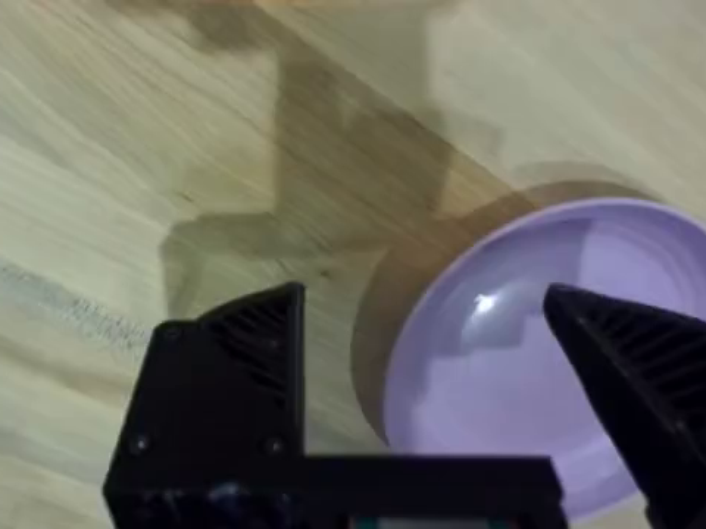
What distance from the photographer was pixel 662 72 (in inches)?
9.38

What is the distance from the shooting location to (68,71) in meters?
0.192

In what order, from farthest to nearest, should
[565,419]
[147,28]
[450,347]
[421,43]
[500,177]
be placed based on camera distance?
[565,419], [450,347], [500,177], [421,43], [147,28]

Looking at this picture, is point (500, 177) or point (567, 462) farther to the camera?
point (567, 462)

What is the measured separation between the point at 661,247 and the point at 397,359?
0.131 m

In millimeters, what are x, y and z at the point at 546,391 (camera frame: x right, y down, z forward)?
(98, 65, 283)

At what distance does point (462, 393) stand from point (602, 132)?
136 millimetres

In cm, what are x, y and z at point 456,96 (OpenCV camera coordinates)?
(4.2, -6.9, 22.4)

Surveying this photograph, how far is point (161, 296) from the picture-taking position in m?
0.227

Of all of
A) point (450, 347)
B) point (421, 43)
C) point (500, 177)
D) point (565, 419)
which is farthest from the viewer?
point (565, 419)

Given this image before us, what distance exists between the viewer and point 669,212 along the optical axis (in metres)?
0.235

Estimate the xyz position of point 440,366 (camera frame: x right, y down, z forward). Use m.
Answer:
(0.042, 0.050, 0.266)

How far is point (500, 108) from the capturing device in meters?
0.229

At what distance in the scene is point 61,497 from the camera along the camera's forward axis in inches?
9.87

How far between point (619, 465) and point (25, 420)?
1.005ft

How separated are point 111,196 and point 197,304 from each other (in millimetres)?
59

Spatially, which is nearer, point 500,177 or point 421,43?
point 421,43

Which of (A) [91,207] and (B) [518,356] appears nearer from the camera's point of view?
(A) [91,207]

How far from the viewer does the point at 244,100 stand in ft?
0.682

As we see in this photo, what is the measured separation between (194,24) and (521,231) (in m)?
0.156

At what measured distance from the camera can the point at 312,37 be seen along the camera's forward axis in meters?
0.205

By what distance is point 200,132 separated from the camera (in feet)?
0.683

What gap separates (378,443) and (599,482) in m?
0.124
